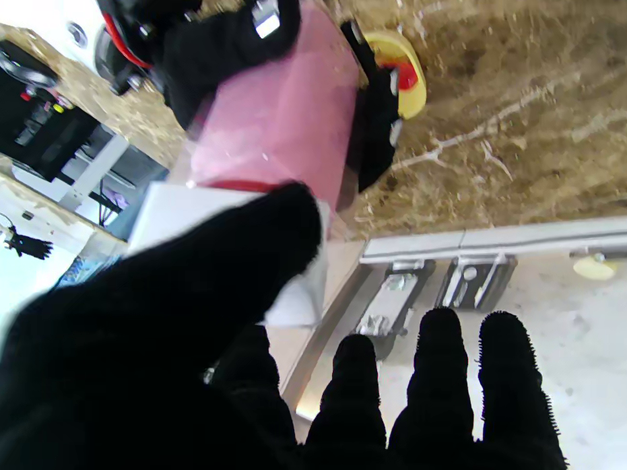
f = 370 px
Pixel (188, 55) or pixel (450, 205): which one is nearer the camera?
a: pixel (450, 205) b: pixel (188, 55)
b
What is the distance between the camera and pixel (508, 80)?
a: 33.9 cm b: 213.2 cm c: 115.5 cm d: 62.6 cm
a
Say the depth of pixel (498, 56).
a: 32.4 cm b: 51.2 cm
a
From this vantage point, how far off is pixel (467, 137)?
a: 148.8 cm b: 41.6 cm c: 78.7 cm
b
